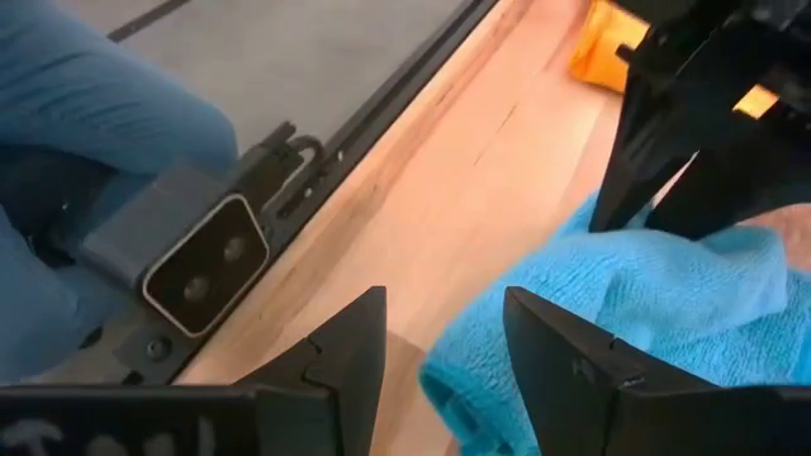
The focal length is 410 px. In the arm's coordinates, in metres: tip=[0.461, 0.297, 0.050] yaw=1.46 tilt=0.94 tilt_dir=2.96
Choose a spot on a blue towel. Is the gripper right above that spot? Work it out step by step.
Blue towel: at (705, 299)
Spot straight below the gripper: (419, 363)
Offset right in the image: about 0.110 m
Offset up in the image: about 0.019 m
Image right, in the arm's axes = (cos(yaw), sin(yaw)) = (cos(1.46), sin(1.46)) = (0.111, 0.994)
Image up, in the arm's axes = (-sin(yaw), cos(yaw)) = (-0.994, 0.111)
Move = offset right * image right + offset up * image up = 0.110 * (0.111, 0.994) + 0.019 * (-0.994, 0.111) = (-0.007, 0.111) m
Target = tip + move = (0.461, 0.297) + (-0.007, 0.111) = (0.454, 0.408) m
Distance to move = sqrt((-0.007)^2 + 0.111^2) = 0.111 m
Lined up (within 0.02 m)? 0.111 >= 0.02, so no
